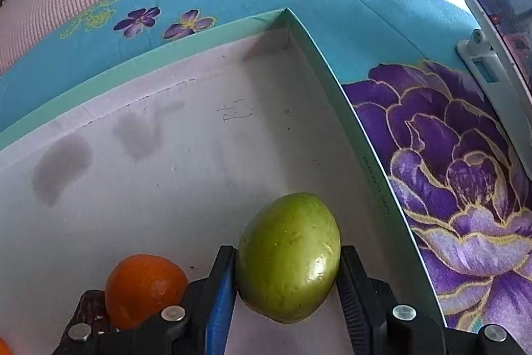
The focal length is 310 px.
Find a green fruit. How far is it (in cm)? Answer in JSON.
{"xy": [286, 264], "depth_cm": 10.1}
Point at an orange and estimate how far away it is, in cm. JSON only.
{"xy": [145, 283], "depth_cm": 10.5}
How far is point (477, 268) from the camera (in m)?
0.12
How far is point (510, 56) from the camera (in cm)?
11.9
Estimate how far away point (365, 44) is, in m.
0.18
